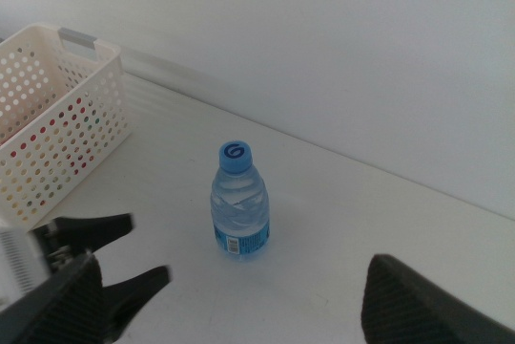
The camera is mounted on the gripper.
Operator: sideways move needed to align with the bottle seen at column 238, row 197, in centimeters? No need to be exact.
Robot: right: 2 cm
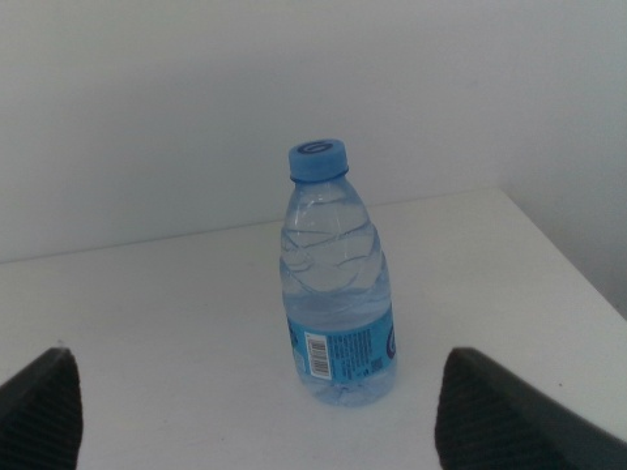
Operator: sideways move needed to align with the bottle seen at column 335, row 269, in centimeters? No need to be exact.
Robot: right: 5 cm
